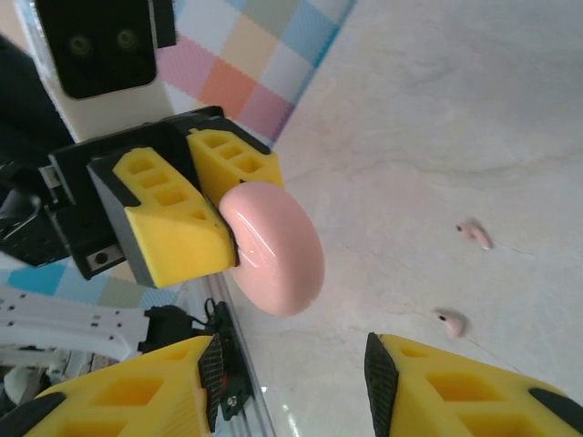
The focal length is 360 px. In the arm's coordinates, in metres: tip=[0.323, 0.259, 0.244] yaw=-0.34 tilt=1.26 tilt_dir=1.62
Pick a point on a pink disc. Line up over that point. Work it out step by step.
Pink disc: at (278, 273)
Where the gripper would land: right of the image
Gap right in the image ≈ -0.005 m
Gap up in the image ≈ 0.025 m
Image right, in the arm's axes = (cos(yaw), sin(yaw)) = (cos(-0.34), sin(-0.34)) = (0.943, -0.333)
Image up, in the arm's axes = (-sin(yaw), cos(yaw)) = (0.333, 0.943)
Move = gap right × image right + gap up × image up = -0.005 × (0.943, -0.333) + 0.025 × (0.333, 0.943) = (0.004, 0.025) m
New position = tip + move = (0.323, 0.259) + (0.004, 0.025) = (0.327, 0.284) m
Length of the move = √(0.004² + 0.025²) = 0.025 m
Lined up already (within 0.02 m)? 0.025 ≥ 0.02, so no
